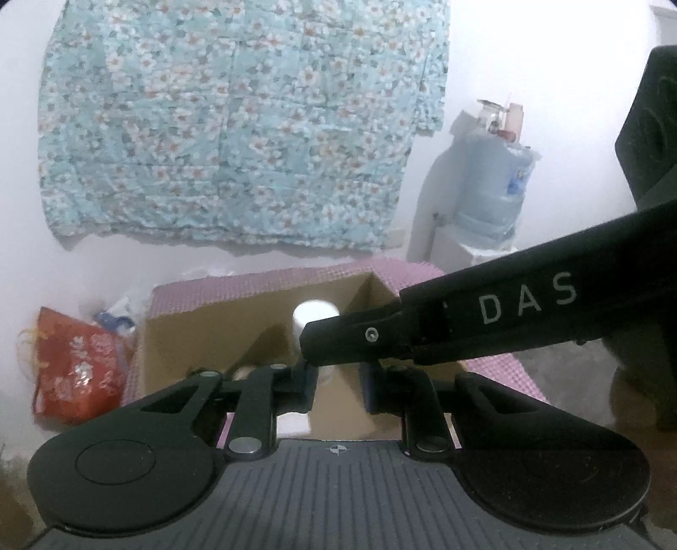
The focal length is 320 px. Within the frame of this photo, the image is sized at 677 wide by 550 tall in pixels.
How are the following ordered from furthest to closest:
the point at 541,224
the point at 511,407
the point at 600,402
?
the point at 541,224 > the point at 600,402 > the point at 511,407

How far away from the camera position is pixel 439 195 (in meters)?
1.12

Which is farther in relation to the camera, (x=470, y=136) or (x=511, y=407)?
(x=470, y=136)

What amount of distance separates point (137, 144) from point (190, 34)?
1.120 feet

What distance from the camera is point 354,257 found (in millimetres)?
1151

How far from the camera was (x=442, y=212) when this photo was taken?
1158mm

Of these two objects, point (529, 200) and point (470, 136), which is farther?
point (529, 200)

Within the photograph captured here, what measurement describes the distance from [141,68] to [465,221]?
113.9 cm

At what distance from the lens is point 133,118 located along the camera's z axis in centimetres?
65.4

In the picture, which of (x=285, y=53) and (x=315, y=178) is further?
(x=315, y=178)

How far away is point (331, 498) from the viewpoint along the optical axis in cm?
4.7

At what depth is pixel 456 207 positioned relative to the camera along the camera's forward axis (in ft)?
3.66

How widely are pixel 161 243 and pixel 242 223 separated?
28.0cm

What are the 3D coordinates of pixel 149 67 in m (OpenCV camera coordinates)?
(-0.511, -0.563, 0.598)

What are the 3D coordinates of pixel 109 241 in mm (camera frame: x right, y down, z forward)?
(-752, -118, 831)

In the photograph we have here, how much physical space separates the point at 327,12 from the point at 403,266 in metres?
0.74

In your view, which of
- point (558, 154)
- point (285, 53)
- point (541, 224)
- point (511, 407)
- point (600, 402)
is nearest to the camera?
point (511, 407)

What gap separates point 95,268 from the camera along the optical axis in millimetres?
851

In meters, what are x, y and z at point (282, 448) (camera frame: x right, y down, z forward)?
(-0.013, 0.037, 0.061)

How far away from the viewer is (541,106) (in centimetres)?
101.6

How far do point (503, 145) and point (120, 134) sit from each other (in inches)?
44.81

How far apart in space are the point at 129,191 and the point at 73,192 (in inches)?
8.21

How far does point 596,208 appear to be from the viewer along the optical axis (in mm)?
1496
